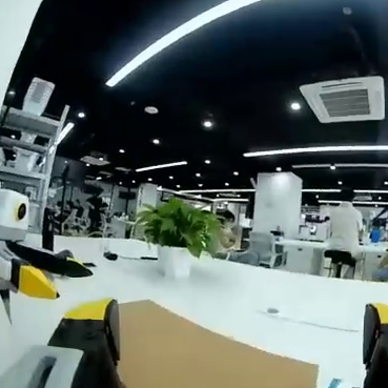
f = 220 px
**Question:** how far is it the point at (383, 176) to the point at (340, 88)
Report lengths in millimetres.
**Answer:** 4168 millimetres

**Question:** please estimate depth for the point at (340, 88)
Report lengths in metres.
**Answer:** 1.788 metres

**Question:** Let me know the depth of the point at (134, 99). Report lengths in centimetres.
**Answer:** 328.3 centimetres

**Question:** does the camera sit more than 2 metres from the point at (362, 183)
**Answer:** yep

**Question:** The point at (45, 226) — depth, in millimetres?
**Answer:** 838 millimetres

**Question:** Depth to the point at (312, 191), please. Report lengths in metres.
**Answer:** 5.322 metres

